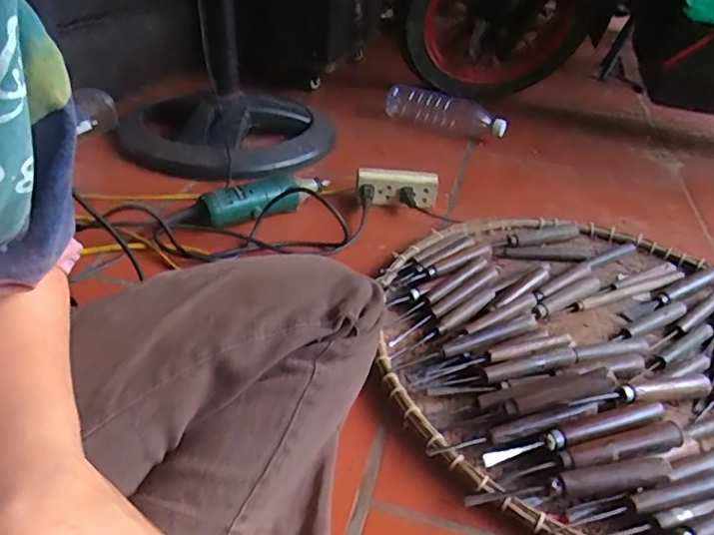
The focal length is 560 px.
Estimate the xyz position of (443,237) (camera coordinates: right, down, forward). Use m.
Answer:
(0.121, -0.043, 0.783)

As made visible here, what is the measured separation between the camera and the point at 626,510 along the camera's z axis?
44.5 centimetres

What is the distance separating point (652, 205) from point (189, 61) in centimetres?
98.7

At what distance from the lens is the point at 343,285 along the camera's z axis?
0.46 m

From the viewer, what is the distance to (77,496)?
0.590ft

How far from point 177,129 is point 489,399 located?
99.6 cm

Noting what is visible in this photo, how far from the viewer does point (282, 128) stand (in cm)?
109.5

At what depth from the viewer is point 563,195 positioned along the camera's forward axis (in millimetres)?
972

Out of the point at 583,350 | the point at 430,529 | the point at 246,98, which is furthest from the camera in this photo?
the point at 246,98

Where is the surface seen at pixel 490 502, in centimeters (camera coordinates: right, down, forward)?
(10.7, 18.9, 45.0)

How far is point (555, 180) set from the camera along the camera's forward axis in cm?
102.9

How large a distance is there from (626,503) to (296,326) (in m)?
0.30

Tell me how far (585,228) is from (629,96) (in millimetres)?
895

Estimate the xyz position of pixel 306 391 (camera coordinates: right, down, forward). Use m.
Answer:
(-0.037, 0.090, 0.404)

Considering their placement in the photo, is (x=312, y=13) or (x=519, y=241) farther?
(x=312, y=13)

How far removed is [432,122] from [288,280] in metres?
0.88

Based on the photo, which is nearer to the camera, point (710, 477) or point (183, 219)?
point (710, 477)

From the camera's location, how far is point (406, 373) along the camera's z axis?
1.896 feet

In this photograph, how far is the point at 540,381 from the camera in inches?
21.62

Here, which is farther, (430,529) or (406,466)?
(406,466)

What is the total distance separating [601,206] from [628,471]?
58.2cm

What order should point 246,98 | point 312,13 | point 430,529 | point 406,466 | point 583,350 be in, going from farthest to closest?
point 312,13 → point 246,98 → point 583,350 → point 406,466 → point 430,529

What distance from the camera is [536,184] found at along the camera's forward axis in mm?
1012
